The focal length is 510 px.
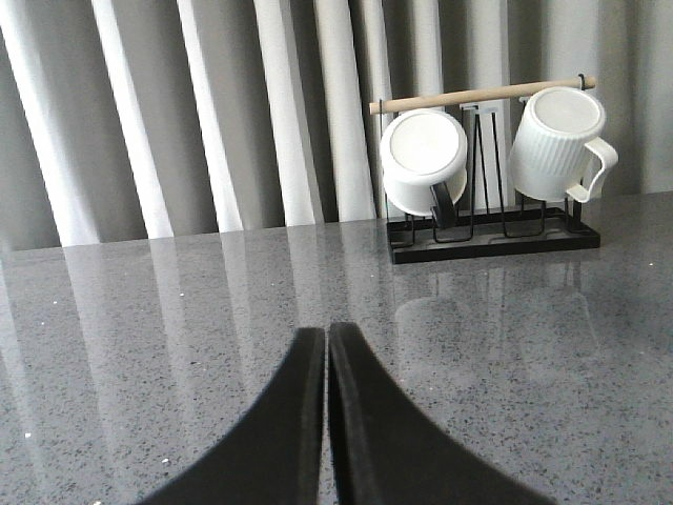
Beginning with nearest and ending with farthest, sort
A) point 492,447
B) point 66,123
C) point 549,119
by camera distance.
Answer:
point 492,447 → point 549,119 → point 66,123

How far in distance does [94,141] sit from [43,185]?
123 mm

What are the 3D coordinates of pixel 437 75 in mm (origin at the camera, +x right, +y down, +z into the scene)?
(141, -214, 720)

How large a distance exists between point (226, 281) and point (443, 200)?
260mm

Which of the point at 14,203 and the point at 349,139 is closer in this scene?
the point at 349,139

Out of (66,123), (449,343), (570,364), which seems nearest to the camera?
(570,364)

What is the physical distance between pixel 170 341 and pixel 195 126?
43.4 cm

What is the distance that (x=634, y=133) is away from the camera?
30.14 inches

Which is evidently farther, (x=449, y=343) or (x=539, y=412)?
(x=449, y=343)

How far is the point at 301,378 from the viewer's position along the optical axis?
89mm

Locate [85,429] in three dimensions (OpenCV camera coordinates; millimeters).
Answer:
(-168, 134, 348)

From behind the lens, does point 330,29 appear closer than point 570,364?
No

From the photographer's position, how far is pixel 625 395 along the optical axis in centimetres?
31.9

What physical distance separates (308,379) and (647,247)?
0.566 metres

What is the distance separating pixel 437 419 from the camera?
31.5 centimetres

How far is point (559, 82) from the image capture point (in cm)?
57.3

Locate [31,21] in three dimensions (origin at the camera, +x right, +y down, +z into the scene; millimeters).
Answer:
(-427, -290, 725)

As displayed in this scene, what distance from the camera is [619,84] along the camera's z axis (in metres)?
0.746

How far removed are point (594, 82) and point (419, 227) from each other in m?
0.258

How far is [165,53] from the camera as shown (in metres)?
0.761

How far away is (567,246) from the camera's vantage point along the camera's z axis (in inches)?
22.48

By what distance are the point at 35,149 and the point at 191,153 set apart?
25.5cm

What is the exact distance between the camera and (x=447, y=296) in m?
0.487
